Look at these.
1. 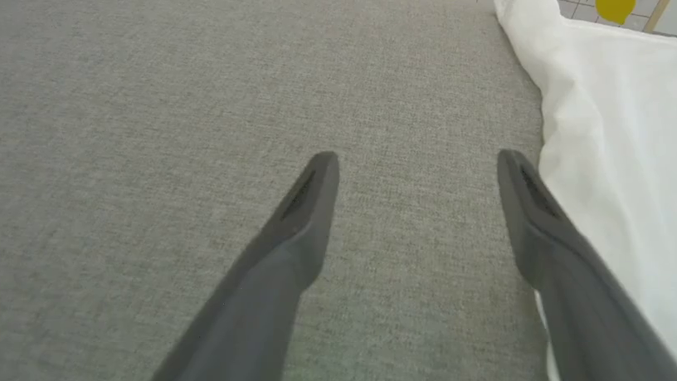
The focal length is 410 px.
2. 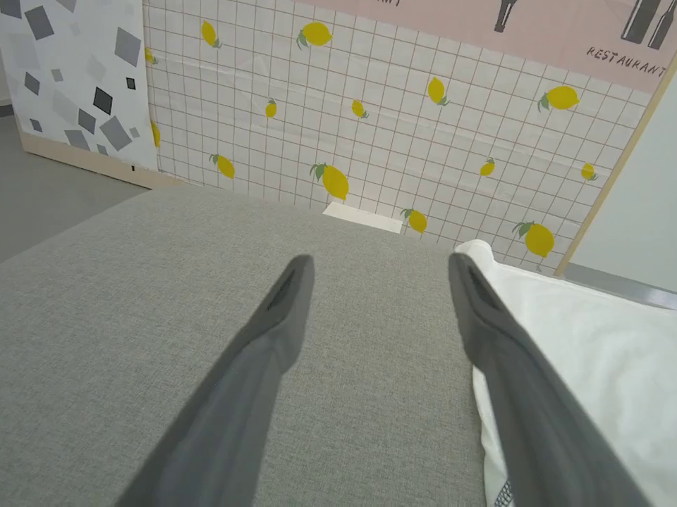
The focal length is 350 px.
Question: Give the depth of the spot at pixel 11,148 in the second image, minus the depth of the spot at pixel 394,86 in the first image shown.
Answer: 113.9 centimetres

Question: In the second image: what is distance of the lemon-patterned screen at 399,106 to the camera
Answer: About 83.9 centimetres

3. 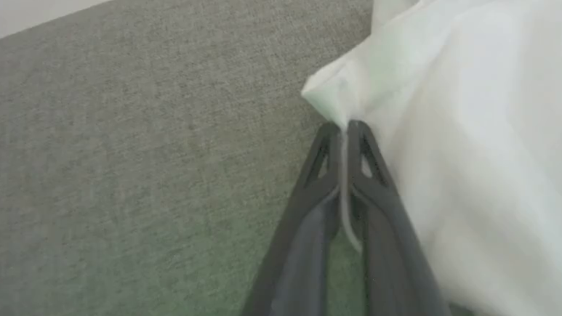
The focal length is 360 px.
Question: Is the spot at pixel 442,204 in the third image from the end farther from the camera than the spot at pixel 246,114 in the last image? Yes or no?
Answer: Yes

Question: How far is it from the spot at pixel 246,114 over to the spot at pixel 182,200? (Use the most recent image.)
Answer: About 3.0 centimetres

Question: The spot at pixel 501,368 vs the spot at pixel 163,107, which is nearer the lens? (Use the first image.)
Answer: The spot at pixel 501,368

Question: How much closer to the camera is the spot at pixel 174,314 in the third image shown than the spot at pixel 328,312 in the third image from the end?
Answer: 4.0 centimetres

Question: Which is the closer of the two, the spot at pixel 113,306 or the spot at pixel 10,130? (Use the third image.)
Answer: The spot at pixel 113,306

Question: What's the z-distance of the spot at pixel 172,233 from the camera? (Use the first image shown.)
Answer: About 16.0 centimetres

